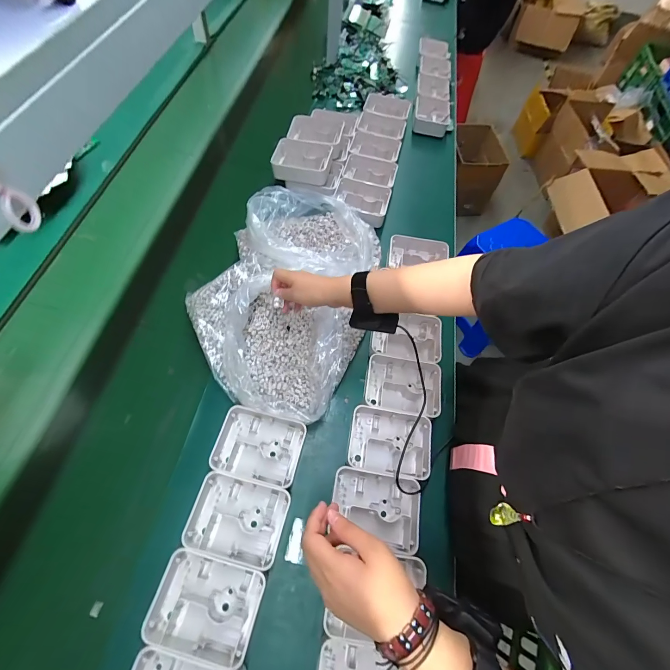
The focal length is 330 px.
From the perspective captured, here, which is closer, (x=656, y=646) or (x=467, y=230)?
(x=656, y=646)

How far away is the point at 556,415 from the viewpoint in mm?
237

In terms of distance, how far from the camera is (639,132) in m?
1.673

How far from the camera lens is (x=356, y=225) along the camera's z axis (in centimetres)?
67.8

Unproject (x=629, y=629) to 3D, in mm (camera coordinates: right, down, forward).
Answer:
(146, 146, 163)

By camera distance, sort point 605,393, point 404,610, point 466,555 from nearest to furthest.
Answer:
point 605,393 < point 404,610 < point 466,555

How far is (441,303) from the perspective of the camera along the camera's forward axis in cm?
40.6

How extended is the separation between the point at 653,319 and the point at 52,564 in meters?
0.699

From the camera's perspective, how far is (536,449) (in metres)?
0.253

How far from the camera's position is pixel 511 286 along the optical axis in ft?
1.006

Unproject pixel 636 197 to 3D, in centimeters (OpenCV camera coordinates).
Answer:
(135.1, -61.7, 147.0)

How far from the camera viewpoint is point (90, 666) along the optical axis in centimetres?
41.1

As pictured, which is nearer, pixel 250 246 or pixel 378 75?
pixel 250 246

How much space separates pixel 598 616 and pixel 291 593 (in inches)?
15.81

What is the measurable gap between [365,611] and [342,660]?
9.93 inches

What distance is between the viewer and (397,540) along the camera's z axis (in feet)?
1.581

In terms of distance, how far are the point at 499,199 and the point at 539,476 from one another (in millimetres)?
1736

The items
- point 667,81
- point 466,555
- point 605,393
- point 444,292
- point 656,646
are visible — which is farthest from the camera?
point 667,81

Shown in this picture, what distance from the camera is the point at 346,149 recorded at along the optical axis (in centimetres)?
84.8

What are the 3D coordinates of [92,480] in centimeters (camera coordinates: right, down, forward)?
(-37.1, 22.2, 50.2)

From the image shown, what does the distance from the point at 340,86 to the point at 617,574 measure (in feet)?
4.007

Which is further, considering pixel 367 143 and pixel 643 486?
pixel 367 143
